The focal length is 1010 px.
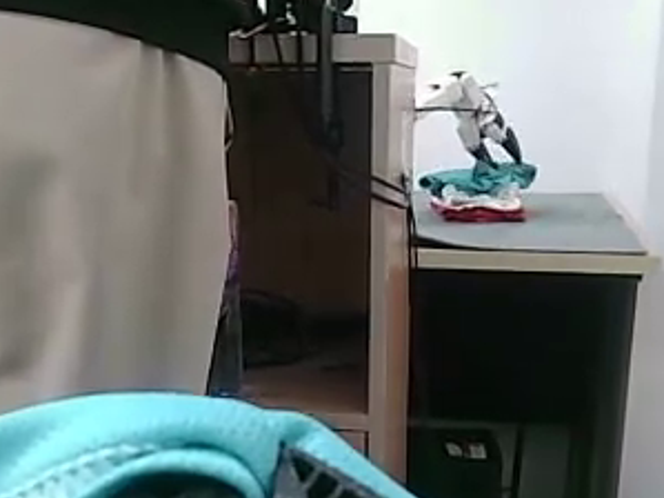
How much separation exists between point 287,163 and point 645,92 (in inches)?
18.22

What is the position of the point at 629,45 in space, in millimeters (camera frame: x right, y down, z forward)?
(286, -194, 987)

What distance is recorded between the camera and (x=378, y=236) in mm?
651

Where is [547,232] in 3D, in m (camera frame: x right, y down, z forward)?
(0.176, -0.013, 0.825)

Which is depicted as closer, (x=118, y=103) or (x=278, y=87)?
(x=118, y=103)

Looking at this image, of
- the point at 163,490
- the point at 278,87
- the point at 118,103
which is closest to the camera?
the point at 163,490

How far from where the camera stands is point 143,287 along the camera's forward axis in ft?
1.742

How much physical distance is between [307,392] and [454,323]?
204 millimetres

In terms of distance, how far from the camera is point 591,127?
3.342ft

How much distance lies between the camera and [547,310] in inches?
32.02

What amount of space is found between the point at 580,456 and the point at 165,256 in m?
0.458

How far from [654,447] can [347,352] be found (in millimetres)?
494

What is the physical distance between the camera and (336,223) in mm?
677

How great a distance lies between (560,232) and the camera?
825 millimetres

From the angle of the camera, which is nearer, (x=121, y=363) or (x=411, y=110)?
(x=121, y=363)

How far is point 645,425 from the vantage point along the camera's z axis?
104.1cm

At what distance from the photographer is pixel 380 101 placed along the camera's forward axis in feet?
2.087

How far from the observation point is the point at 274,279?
698mm

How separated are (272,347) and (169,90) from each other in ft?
0.778

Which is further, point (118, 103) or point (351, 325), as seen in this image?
point (351, 325)

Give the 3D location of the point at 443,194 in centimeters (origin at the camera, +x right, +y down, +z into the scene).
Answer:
(9.8, -4.8, 89.6)

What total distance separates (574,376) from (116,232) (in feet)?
1.489

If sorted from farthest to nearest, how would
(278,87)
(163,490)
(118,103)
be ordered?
(278,87) > (118,103) > (163,490)
